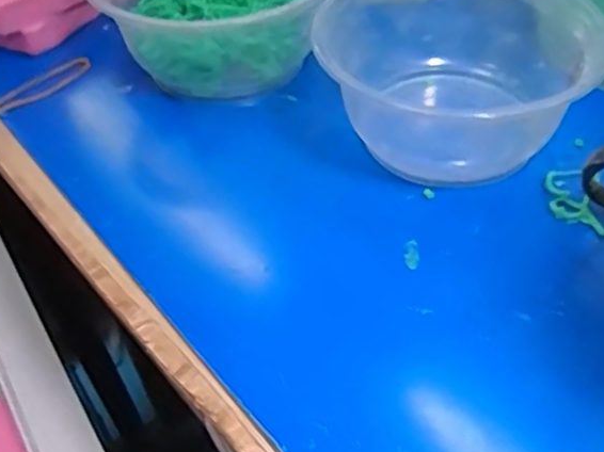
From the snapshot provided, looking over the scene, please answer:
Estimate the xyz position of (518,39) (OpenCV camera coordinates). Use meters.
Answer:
(0.115, -0.099, 0.370)

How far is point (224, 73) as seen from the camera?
387 millimetres

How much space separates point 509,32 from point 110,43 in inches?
9.44

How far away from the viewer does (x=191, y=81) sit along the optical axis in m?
0.39

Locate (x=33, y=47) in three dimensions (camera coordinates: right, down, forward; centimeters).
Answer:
(-16.1, -10.7, 43.5)

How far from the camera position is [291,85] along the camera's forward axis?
39.8 cm

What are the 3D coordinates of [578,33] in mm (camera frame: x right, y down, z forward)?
(130, -90, 324)

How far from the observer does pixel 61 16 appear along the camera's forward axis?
43.2 cm

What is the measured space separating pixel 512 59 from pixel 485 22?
0.081ft

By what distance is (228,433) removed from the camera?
256mm

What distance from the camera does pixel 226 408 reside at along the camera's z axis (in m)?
0.26

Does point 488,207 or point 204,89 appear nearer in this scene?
point 488,207

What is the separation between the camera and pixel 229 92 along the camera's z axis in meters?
0.39

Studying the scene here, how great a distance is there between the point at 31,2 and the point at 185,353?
24.9cm

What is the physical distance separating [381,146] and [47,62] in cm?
21.3

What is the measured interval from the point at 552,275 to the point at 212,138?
0.692ft

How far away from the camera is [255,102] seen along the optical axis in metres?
0.40

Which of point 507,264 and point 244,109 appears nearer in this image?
point 507,264

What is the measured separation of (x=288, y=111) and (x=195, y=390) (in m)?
0.18

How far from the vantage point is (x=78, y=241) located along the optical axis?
1.060ft
